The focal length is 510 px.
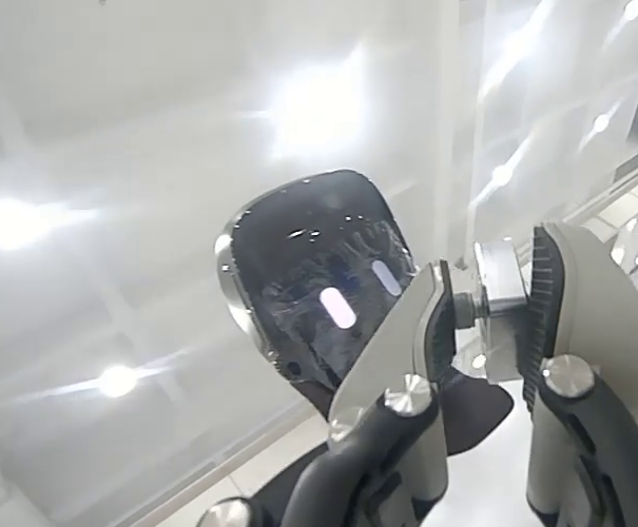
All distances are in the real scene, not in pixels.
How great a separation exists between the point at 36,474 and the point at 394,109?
13.765ft

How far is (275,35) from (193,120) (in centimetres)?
80.5

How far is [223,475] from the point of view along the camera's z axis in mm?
5430

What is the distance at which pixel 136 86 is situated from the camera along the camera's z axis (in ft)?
11.629

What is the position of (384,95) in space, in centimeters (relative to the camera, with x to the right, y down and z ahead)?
(55.6, -136.2, 412.2)

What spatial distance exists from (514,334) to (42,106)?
3806 mm

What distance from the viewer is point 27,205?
370.2 centimetres

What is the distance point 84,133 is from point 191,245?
1056 millimetres

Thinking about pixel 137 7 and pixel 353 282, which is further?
pixel 137 7

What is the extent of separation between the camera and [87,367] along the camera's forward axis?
174.79 inches

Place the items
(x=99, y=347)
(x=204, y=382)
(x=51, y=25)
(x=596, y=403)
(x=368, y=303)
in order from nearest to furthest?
(x=596, y=403) < (x=368, y=303) < (x=51, y=25) < (x=99, y=347) < (x=204, y=382)

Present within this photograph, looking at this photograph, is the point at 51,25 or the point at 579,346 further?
the point at 51,25

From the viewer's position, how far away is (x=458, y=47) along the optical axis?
13.397 ft

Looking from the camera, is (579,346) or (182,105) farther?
(182,105)

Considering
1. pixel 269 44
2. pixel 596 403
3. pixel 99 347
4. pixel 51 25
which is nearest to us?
pixel 596 403

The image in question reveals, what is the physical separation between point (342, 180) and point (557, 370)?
1.318ft

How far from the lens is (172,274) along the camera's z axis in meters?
4.310

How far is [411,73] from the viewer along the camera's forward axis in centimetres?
409.2

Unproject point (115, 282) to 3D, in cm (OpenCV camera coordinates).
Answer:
(-140.6, 14.6, 417.9)

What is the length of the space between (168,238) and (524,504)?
403.5 cm

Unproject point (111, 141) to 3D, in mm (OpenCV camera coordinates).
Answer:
(-1268, -774, 3675)

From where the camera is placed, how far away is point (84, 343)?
432.9 cm

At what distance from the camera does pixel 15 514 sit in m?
4.642
